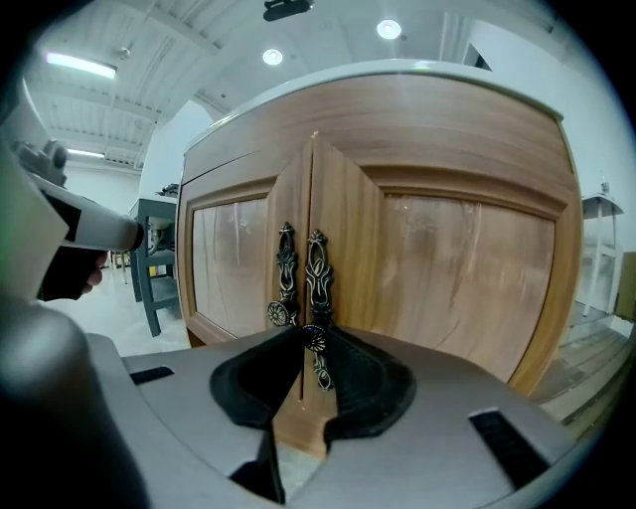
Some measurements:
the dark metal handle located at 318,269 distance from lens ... 4 inches
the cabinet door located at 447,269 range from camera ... 4 inches
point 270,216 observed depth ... 5 inches
